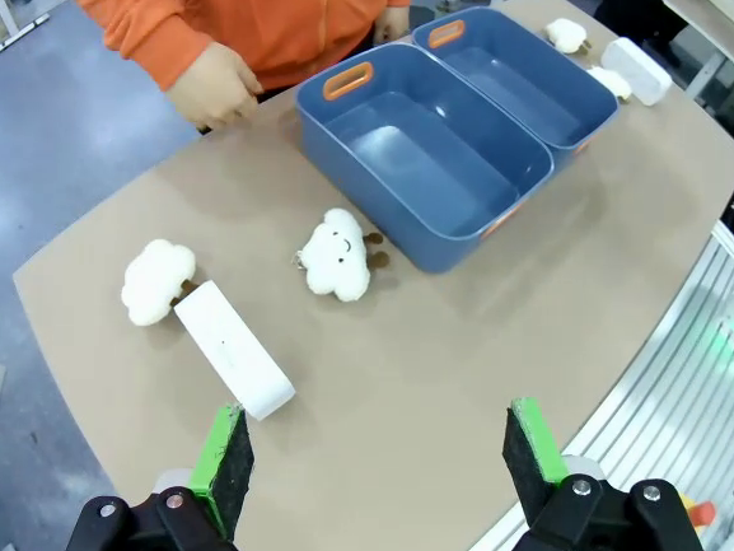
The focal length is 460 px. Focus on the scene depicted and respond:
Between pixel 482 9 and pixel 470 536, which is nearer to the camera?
pixel 470 536

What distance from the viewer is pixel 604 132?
674mm

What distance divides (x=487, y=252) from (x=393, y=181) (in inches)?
5.83

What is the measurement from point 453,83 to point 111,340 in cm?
52.4

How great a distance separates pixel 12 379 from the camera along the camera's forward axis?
51.86 inches

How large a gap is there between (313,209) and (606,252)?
0.39 metres

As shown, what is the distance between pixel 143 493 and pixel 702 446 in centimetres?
83.7

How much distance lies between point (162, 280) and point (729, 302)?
0.98 metres

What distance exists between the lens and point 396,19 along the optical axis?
73.8cm

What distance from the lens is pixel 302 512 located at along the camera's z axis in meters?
0.41

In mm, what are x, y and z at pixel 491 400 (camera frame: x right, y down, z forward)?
(134, 134, 473)

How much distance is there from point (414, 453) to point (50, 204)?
1.87 meters

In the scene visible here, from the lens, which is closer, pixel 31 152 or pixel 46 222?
pixel 46 222

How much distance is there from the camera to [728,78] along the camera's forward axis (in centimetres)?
237.9

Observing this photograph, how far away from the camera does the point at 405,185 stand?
576 millimetres

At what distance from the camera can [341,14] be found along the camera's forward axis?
2.096 ft

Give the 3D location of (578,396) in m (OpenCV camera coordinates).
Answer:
(0.243, 0.138, 0.482)

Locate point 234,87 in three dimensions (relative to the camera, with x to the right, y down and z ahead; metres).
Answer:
(-0.153, -0.218, 0.489)

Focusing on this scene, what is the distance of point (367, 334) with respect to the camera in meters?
0.49

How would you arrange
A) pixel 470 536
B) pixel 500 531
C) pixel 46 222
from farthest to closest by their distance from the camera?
pixel 46 222
pixel 500 531
pixel 470 536

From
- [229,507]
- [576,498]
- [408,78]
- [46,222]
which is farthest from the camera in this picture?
[46,222]

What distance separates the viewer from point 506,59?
0.69m

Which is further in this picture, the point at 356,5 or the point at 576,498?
the point at 356,5
